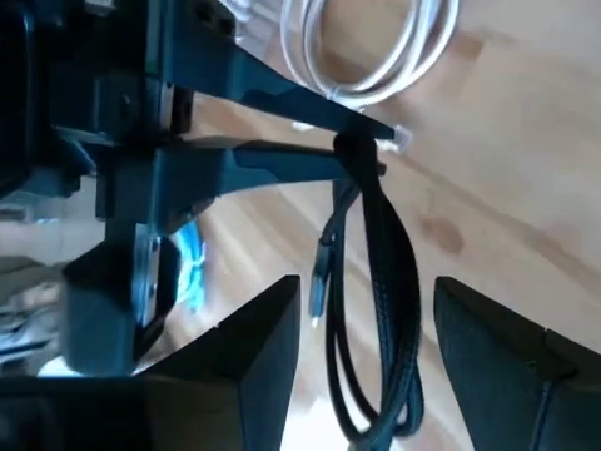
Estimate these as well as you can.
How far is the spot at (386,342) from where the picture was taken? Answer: 10.8 centimetres
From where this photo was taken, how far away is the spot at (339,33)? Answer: 32.0 centimetres
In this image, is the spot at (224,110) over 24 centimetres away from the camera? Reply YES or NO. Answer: YES
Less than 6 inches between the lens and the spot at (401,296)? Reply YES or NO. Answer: YES
